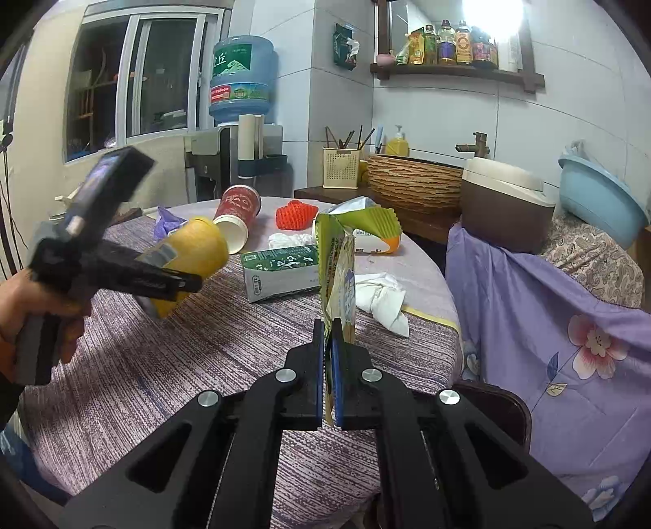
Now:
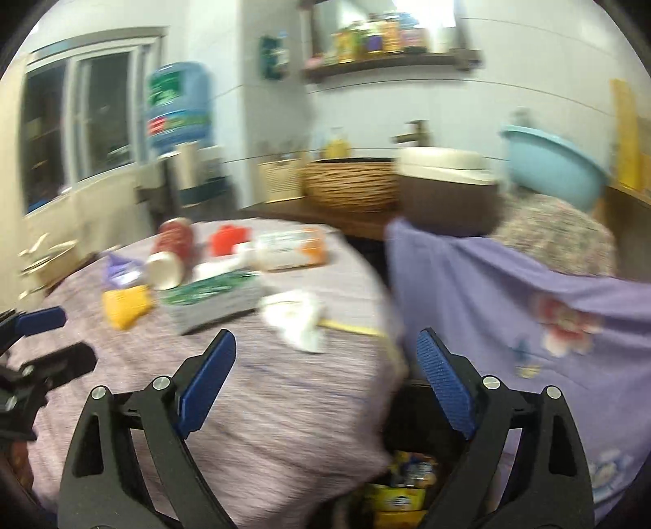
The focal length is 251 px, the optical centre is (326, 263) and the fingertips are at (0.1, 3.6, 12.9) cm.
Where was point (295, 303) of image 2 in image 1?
[381, 287]
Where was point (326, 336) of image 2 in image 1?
[409, 322]
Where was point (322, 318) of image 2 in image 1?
[404, 305]
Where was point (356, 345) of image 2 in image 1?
[437, 334]
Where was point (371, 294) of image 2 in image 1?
[441, 289]
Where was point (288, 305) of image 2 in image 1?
[374, 287]
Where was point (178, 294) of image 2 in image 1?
[254, 259]
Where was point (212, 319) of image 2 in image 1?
[292, 290]
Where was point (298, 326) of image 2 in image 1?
[388, 308]
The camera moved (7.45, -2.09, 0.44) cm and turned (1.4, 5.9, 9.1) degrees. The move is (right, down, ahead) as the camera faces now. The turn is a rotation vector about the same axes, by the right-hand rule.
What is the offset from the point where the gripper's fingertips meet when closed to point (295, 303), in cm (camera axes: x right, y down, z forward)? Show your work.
In image 1: (381, 287)
Lens distortion: small
Corrected for the turn = (381, 287) rotated by (-1.4, -5.9, -9.1) degrees = (358, 286)
Disparity in x = 358 − 295 = 63 px
Pixels from centre = 358 − 326 = 32 px
Depth = (focal length × move right − pixels from centre × move ahead) / disparity = (251 × 7.45 − 32 × 0.44) / 63 = (1869.95 − 14.08) / 63 = 1855.87 / 63 = 29.5 cm
Right of the camera = (x − centre x) × depth / focal length = (295 − 326) × 29.5 / 251 = -3.6 cm
Down from the camera = (y − centre y) × depth / focal length = (303 − 263) × 29.5 / 251 = 4.7 cm
From the fingertips = (right, down, depth) − fingertips = (-3.6, 4.7, 29.5) − (0.1, 3.6, 12.9) = (-3.7, 1.1, 16.6) cm
Between the fingers? no
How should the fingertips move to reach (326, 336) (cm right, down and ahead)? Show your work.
In image 1: (409, 322)
Lens distortion: too large to triangulate
Depth ≈ 26.8 cm
Right of the camera ≈ 0.0 cm
Down from the camera ≈ 8.1 cm
From the fingertips = (right, down, depth) − fingertips = (0.0, 8.1, 26.8) − (0.1, 3.6, 12.9) = (-0.1, 4.5, 13.9) cm
Between the fingers? no
